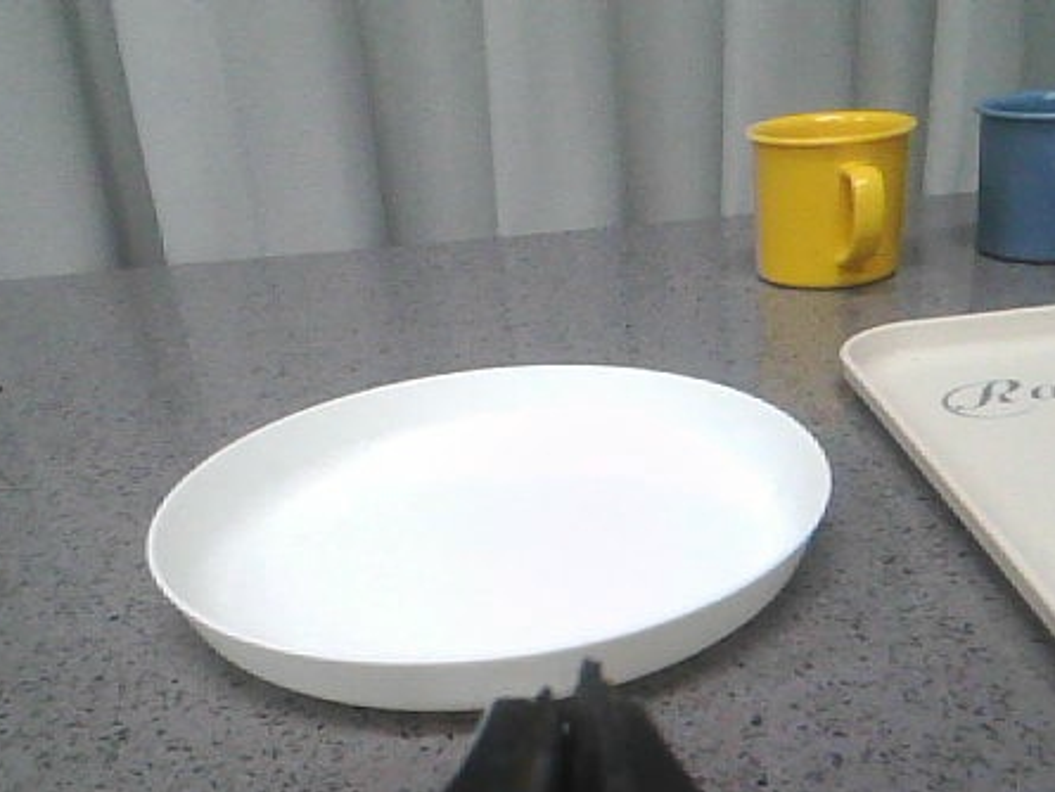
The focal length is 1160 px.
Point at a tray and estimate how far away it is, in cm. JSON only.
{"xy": [430, 544], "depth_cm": 33.2}
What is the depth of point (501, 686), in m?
0.245
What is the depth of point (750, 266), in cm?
58.2
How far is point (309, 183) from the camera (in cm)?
67.3
